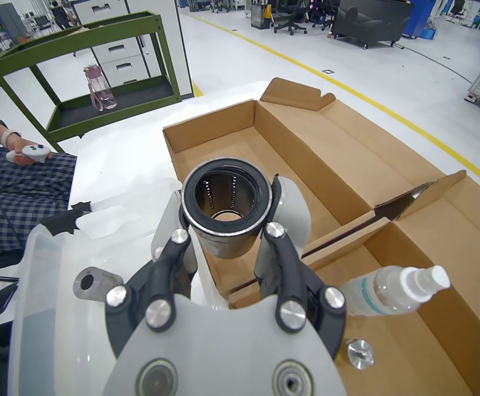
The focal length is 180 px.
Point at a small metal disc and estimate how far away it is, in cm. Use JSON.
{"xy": [360, 353], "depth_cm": 15.1}
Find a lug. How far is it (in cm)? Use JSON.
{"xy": [93, 282], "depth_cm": 22.4}
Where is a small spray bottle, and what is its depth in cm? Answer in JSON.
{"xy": [390, 290], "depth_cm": 13.4}
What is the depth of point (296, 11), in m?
3.026
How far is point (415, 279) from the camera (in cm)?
11.7
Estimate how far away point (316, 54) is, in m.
2.470
